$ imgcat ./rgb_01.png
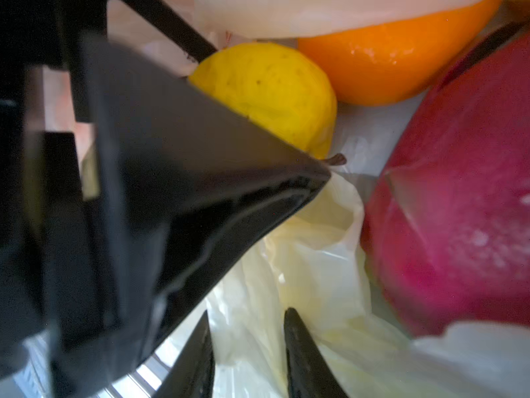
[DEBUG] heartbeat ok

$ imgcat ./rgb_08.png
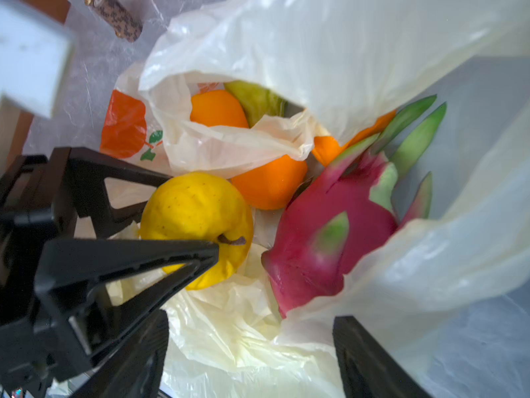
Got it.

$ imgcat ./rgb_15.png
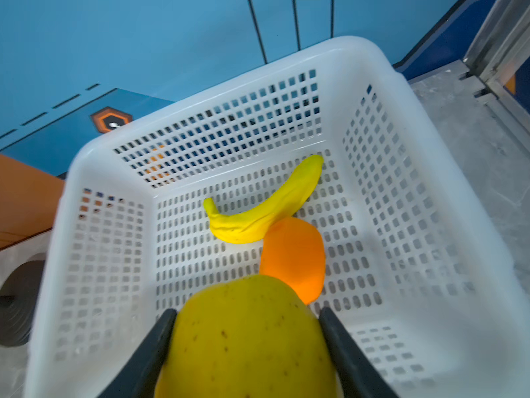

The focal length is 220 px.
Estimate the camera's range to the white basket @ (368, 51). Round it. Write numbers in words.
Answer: eight inches
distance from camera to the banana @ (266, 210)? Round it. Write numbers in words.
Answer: ten inches
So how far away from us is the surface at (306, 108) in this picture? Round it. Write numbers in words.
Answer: ten inches
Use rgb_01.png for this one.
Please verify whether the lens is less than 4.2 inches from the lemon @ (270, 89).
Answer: yes
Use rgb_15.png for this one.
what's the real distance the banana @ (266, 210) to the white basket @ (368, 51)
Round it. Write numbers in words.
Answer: six inches
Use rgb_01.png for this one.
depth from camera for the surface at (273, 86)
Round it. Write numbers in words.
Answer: three inches
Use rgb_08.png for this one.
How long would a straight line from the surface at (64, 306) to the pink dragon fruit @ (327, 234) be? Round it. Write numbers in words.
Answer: five inches
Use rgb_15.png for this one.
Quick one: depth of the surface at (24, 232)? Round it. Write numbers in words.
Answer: fifteen inches
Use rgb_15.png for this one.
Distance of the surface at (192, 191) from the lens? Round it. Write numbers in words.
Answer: twelve inches
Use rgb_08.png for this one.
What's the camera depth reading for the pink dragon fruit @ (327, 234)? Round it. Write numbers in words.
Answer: five inches
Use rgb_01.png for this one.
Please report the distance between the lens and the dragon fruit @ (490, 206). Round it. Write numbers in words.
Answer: two inches
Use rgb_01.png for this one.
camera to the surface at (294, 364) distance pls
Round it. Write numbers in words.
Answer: three inches
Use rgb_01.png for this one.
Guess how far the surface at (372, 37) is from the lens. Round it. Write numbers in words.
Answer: three inches
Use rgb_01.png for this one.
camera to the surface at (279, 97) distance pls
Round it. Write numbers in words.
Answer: three inches
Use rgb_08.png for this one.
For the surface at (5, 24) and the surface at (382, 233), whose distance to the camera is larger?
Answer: the surface at (382, 233)
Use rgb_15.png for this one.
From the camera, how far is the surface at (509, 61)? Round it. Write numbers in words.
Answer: eleven inches
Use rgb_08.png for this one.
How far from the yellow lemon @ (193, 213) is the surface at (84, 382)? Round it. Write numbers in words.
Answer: three inches
